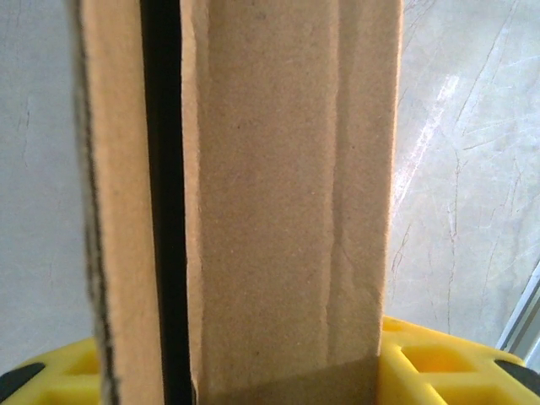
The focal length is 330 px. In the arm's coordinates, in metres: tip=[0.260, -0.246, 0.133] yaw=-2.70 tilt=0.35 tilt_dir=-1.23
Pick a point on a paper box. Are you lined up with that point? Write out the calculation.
Paper box: at (287, 211)
Where the gripper would land: (268, 329)
Offset right in the picture ≈ 0.002 m
Offset up in the picture ≈ 0.038 m
Picture right, in the arm's axes = (cos(yaw), sin(yaw)) = (cos(-2.70), sin(-2.70)) = (-0.904, -0.427)
Picture up, in the arm's axes = (-sin(yaw), cos(yaw)) = (0.427, -0.904)
Move = offset right * picture right + offset up * picture up = 0.002 * (-0.904, -0.427) + 0.038 * (0.427, -0.904) = (0.014, -0.035) m
Goal = tip + move = (0.260, -0.246) + (0.014, -0.035) = (0.274, -0.281) m
Distance to move = sqrt(0.014^2 + (-0.035)^2) = 0.038 m
Lined up (within 0.02 m)? 0.038 >= 0.02, so no
